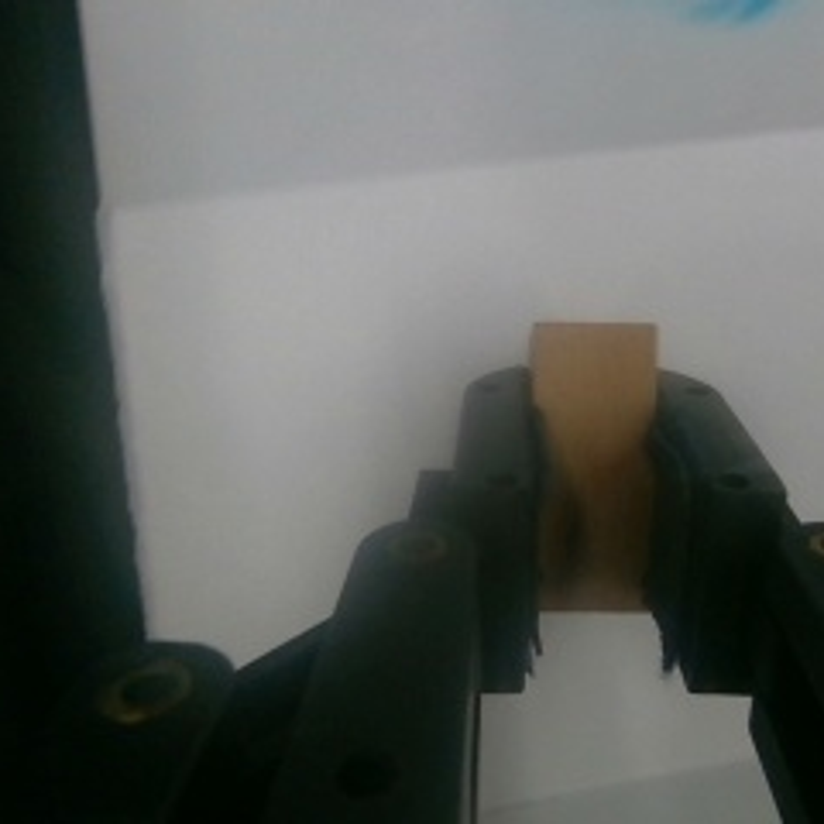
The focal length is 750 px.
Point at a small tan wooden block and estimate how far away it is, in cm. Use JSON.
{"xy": [588, 465], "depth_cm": 9.3}
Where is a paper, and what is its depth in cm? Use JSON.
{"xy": [317, 345], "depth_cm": 12.4}
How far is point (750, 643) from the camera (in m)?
0.079
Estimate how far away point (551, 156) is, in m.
0.129
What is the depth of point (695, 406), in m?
0.092
